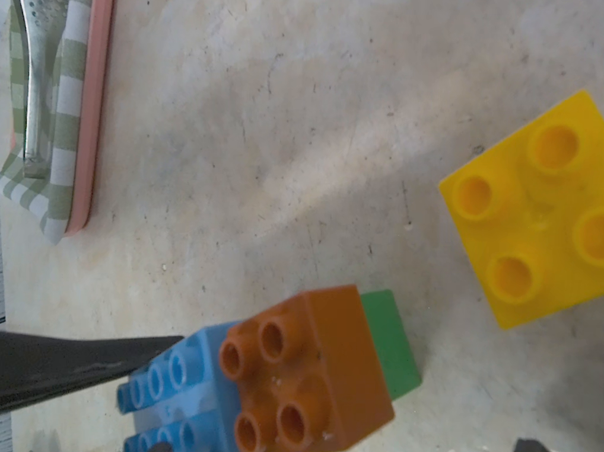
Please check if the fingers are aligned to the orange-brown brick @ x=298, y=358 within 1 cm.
No
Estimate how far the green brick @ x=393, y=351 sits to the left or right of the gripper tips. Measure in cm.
Right 1.3 cm
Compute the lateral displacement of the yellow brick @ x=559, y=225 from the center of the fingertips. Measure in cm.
Right 3.6 cm
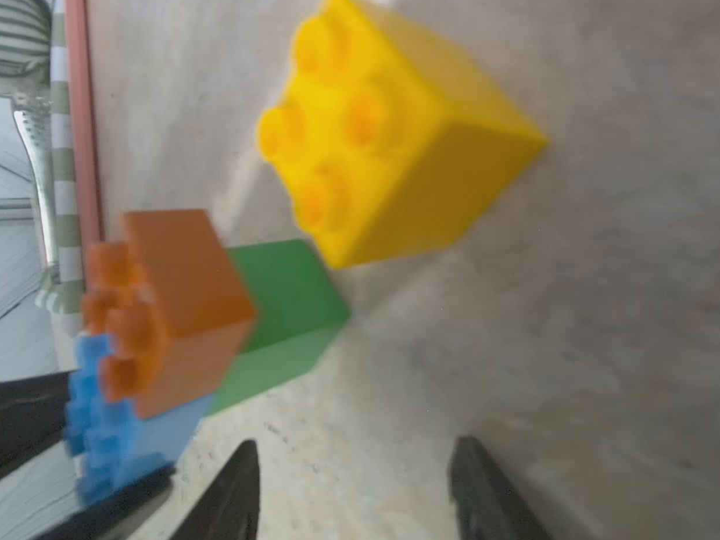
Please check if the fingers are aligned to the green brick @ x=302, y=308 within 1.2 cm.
No
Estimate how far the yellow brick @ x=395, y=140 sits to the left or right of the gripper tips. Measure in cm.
Right 0.4 cm
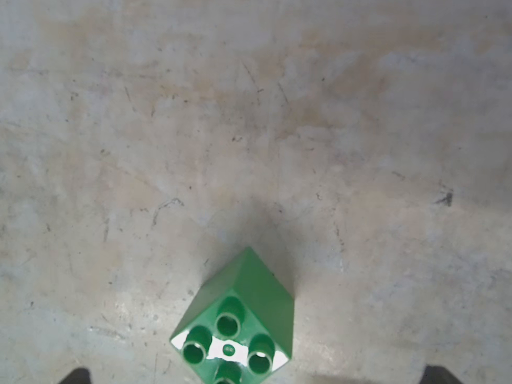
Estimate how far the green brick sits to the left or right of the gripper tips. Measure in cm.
Left 0.9 cm
